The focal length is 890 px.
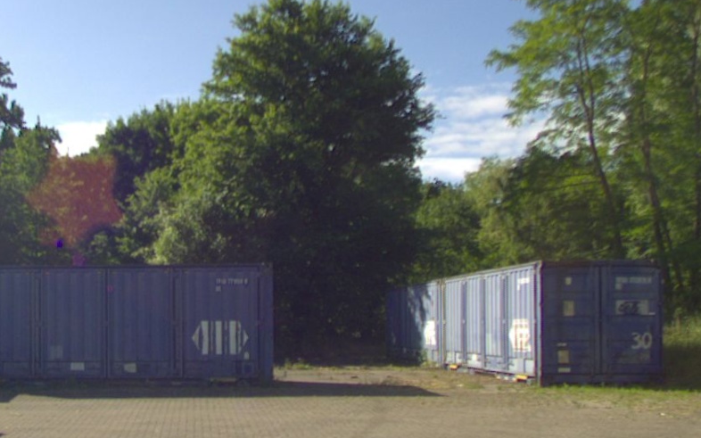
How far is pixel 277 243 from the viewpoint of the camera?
111 ft

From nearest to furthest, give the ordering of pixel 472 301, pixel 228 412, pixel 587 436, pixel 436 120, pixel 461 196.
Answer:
1. pixel 587 436
2. pixel 228 412
3. pixel 472 301
4. pixel 436 120
5. pixel 461 196

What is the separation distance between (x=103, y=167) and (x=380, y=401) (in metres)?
53.1

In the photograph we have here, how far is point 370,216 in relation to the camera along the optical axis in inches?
1450

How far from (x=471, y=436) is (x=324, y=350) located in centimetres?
2340

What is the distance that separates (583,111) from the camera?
36.6m

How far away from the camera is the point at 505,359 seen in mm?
21915

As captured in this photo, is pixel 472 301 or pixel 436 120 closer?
pixel 472 301

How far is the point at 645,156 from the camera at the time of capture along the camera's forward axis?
4076 cm

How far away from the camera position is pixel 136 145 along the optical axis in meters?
67.8

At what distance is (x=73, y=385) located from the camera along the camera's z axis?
1777cm

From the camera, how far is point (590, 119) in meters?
36.3

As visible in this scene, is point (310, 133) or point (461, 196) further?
point (461, 196)

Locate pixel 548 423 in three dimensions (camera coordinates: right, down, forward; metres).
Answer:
(2.74, 2.85, 13.47)

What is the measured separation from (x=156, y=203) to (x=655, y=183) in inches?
784

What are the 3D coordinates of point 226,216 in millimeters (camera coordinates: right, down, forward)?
(-4540, -140, 32878)

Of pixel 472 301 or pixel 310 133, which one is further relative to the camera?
pixel 310 133

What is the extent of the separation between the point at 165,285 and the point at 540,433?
9.04m

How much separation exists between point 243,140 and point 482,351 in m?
13.4

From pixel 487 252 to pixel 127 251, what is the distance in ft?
63.6

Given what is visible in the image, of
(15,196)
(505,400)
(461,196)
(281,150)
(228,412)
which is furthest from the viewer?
(461,196)

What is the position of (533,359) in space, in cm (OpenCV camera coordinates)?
(378, 294, 2025)

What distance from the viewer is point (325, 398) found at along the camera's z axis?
17292mm
